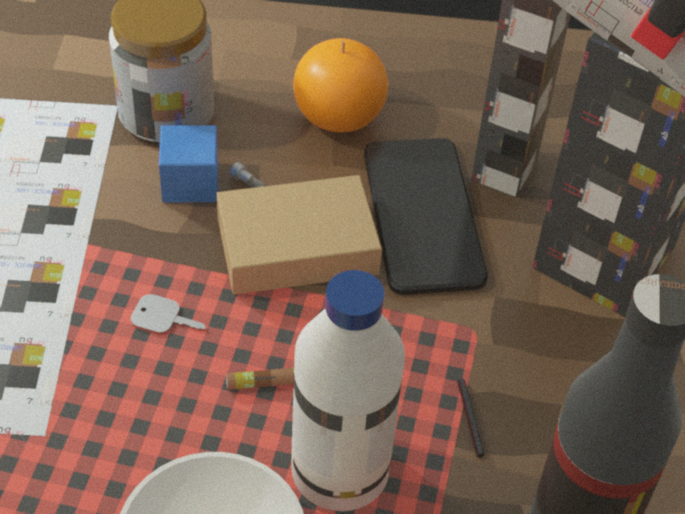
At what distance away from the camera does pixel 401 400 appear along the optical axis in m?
0.836

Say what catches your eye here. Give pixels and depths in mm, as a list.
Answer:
- bottle [621,413]: 641 mm

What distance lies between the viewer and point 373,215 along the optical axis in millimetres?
938

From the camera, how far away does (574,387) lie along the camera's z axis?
0.672 meters

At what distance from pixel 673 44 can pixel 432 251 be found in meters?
0.354

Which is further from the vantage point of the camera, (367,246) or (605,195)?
(367,246)

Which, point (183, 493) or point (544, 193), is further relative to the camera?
point (544, 193)

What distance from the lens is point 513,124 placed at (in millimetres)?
907

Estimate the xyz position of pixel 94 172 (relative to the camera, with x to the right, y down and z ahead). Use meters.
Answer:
(-0.181, -0.062, 0.952)

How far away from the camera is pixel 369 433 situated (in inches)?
28.41

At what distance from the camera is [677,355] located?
618 mm

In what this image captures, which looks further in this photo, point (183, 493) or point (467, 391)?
point (467, 391)

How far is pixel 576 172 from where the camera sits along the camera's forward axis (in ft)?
2.714

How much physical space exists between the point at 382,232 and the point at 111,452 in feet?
0.812

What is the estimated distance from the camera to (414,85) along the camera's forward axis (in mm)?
1029

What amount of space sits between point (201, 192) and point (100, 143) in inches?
3.86

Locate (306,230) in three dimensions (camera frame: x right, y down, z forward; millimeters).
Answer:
(-25, -18, 887)

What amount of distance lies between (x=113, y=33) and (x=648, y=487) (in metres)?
0.488
